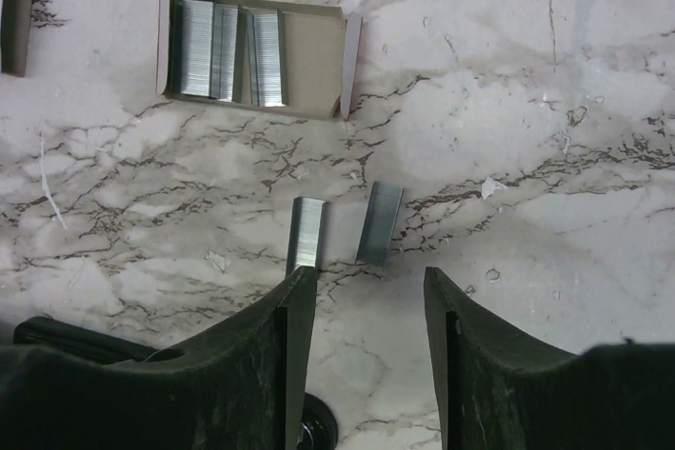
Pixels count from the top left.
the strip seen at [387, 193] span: 1.4 inches
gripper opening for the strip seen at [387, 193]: 0.5 inches
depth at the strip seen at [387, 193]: 6.8 inches
